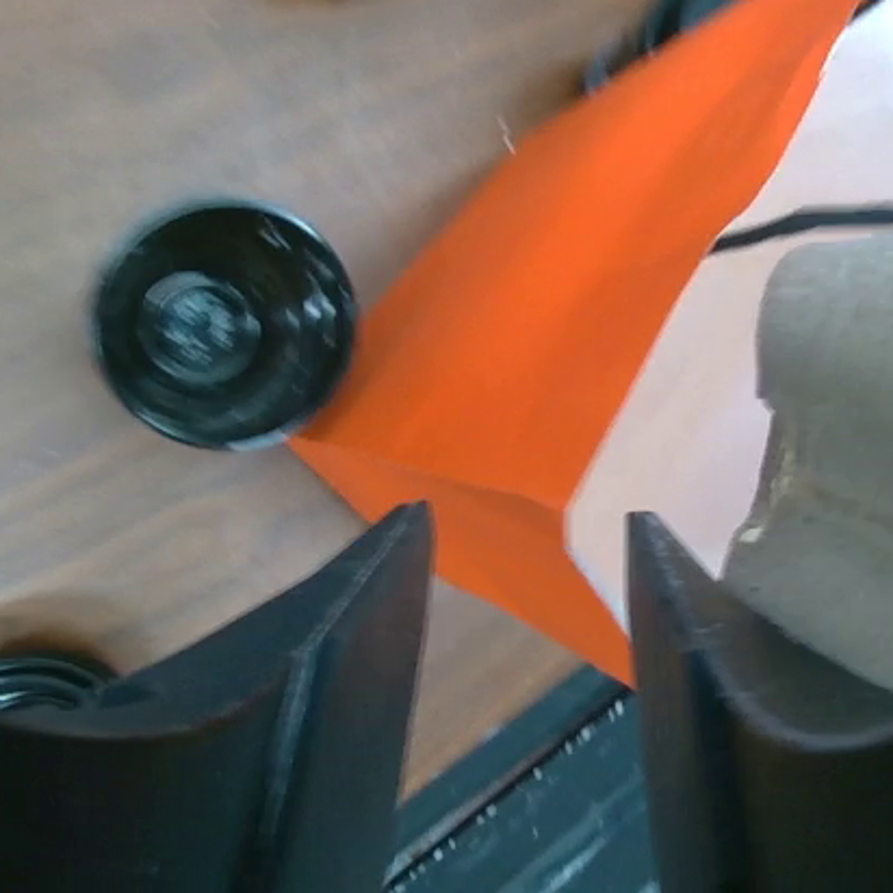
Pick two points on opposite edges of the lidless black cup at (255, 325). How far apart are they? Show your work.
Physical span ~ 8.7 cm
Endpoints: (92, 325), (354, 325)
Apparent span = 354 - 92 = 262 px
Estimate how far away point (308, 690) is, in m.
0.075
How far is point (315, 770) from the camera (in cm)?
7.6
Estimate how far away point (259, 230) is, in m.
0.313
